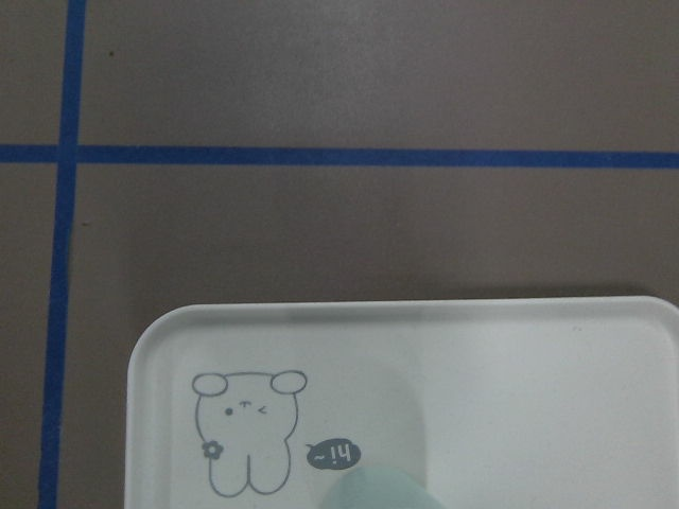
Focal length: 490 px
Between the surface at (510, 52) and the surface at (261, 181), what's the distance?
About 16.8 cm

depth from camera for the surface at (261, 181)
About 27.5 cm

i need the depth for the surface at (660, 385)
About 27.8 cm

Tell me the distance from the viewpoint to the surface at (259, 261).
About 27.0 cm

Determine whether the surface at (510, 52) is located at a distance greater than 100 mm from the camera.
Yes

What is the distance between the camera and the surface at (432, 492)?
About 26.4 cm

